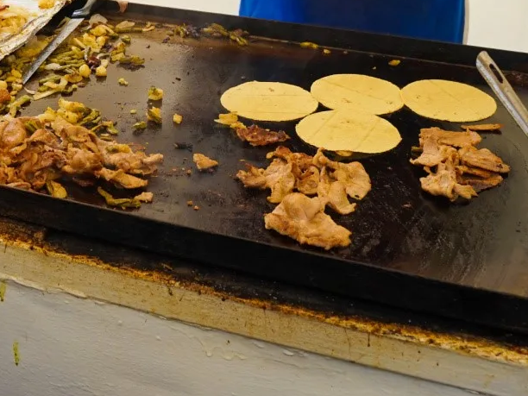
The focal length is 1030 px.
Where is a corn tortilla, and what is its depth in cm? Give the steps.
Location: (348, 131)
Endpoints: (297, 127), (401, 137)
Span in pixels = √((401 - 297)² + (137 - 127)²) = 104 px
Real span ≈ 13.7 cm
Depth = focal length · real span / span in pixels = 1030 · 13.7 / 104 = 135.7 cm
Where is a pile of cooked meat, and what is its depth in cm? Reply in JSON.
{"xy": [52, 157], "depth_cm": 122.7}
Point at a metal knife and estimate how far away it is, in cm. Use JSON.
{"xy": [70, 28], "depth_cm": 162.5}
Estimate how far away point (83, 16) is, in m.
1.67
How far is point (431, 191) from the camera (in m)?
1.21
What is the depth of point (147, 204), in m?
1.19
